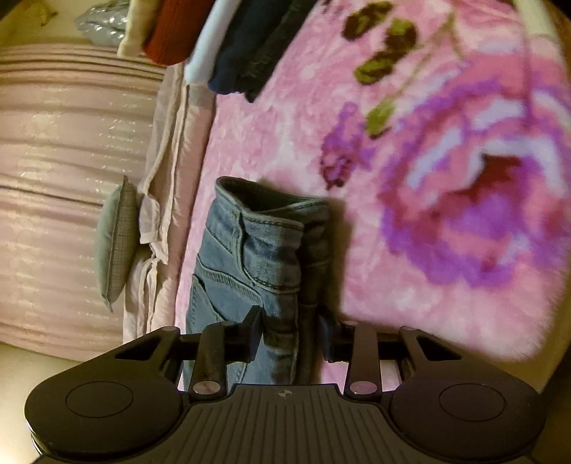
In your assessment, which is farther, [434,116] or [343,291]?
[343,291]

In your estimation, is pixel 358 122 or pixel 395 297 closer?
pixel 395 297

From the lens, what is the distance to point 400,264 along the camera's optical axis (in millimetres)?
111

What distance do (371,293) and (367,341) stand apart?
0.148 feet

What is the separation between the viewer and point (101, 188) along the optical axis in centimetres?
147.1

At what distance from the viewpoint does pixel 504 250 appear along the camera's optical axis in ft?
0.226

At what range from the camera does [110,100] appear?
4.362 feet

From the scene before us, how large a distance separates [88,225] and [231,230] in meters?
1.908

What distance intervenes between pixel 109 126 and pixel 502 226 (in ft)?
6.586

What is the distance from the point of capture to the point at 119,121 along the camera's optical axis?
141.0 centimetres

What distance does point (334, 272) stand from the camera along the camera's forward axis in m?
0.150

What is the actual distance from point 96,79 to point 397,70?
203.7cm

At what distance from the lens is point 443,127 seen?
9.3 centimetres

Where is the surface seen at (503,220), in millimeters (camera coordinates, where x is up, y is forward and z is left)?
(10, 70, -76)

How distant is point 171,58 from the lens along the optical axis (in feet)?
0.865

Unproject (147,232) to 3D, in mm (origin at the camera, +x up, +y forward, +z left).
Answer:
(46, 674, 383)

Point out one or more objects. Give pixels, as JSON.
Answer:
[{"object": "waistband", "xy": [271, 214]}]

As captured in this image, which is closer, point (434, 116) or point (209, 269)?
point (434, 116)
